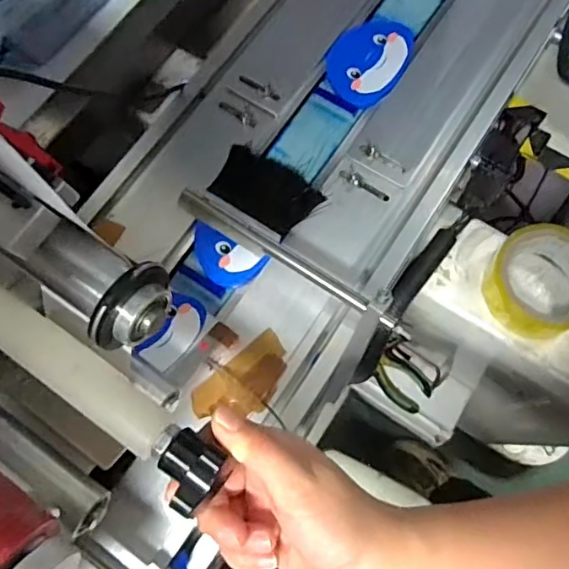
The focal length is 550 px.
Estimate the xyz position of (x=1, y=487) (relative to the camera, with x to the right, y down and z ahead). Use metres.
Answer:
(-0.126, 0.090, 0.265)

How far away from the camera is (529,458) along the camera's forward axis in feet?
3.646

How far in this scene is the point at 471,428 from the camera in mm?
1055

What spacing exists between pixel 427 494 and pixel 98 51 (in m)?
0.990

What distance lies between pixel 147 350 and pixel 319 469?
173mm

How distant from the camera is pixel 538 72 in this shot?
0.506 metres

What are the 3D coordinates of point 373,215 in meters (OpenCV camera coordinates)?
(0.076, -0.059, 0.456)

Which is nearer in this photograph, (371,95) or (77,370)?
(77,370)

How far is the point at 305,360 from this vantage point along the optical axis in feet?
1.430

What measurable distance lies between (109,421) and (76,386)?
2.6cm

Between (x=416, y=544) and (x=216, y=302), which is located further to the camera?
(x=216, y=302)

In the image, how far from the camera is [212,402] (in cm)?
42.4

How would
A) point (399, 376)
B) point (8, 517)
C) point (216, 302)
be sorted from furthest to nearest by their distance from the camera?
point (399, 376)
point (216, 302)
point (8, 517)

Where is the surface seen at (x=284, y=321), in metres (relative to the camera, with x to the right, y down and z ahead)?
(0.001, 0.028, 0.439)

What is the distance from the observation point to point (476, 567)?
27.8 cm

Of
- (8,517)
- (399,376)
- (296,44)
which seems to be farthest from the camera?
(399,376)

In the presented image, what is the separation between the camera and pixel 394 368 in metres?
0.766

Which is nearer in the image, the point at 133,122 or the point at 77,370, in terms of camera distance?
the point at 77,370

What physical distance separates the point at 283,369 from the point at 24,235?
240mm

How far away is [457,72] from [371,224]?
0.172 meters

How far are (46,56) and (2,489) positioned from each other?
0.434 metres

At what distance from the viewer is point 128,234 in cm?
46.5

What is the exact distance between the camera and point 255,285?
444 mm
